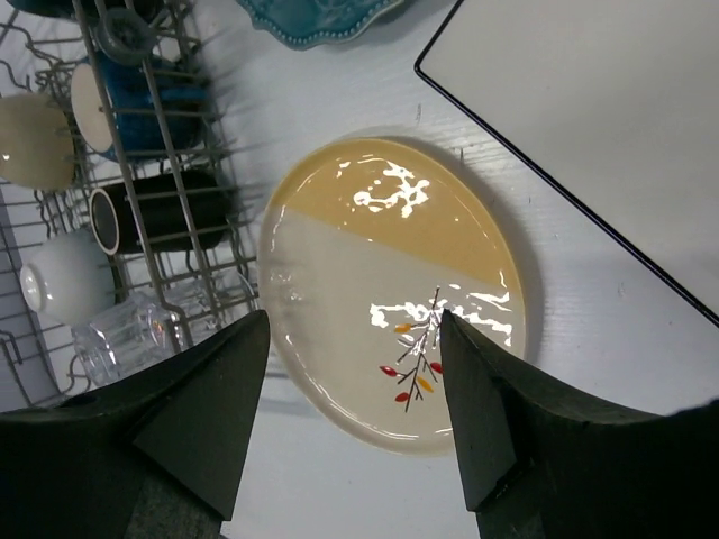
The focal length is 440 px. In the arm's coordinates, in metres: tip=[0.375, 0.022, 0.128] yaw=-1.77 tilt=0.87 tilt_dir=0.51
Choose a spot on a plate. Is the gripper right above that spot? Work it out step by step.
Plate: pixel (378, 240)
Going straight down, the gripper lands at: (486, 260)
Offset right in the picture ≈ -0.071 m
Offset up in the picture ≈ 0.001 m
Picture right, in the arm's axes = (cos(yaw), sin(yaw)) = (cos(-1.77), sin(-1.77)) = (-0.198, -0.980)
Picture up, in the arm's axes = (-sin(yaw), cos(yaw)) = (0.980, -0.198)
Move = offset right × picture right + offset up × picture up = -0.071 × (-0.198, -0.980) + 0.001 × (0.980, -0.198) = (0.015, 0.069) m
Target = tip + move = (0.375, 0.022) + (0.015, 0.069) = (0.390, 0.091) m
Length of the move = √(0.015² + 0.069²) = 0.071 m
Lined up (within 0.02 m)? 0.071 ≥ 0.02, so no
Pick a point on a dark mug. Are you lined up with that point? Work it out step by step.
Dark mug: pixel (110, 212)
Going straight down, the gripper lands at: (486, 260)
Offset right in the picture ≈ -0.245 m
Offset up in the picture ≈ 0.014 m
Picture right, in the arm's axes = (cos(yaw), sin(yaw)) = (cos(-1.77), sin(-1.77)) = (-0.198, -0.980)
Picture up, in the arm's axes = (-sin(yaw), cos(yaw)) = (0.980, -0.198)
Move = offset right × picture right + offset up × picture up = -0.245 × (-0.198, -0.980) + 0.014 × (0.980, -0.198) = (0.062, 0.237) m
Target = tip + move = (0.375, 0.022) + (0.062, 0.237) = (0.437, 0.259) m
Length of the move = √(0.062² + 0.237²) = 0.245 m
Lined up (within 0.02 m)? 0.245 ≥ 0.02, so no
